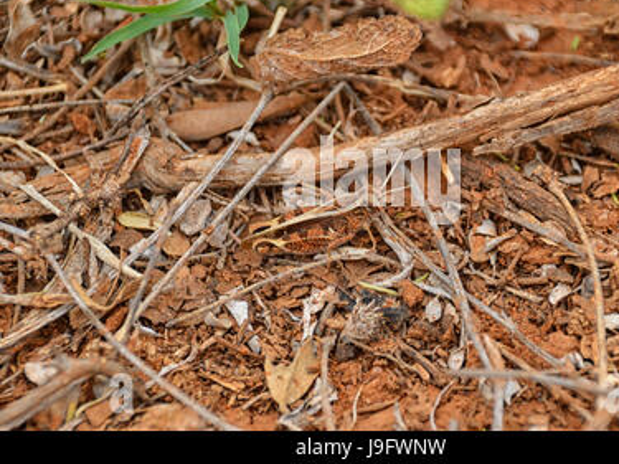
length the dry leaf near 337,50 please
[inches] 2.0 inches
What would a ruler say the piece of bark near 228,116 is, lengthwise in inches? 1.7 inches
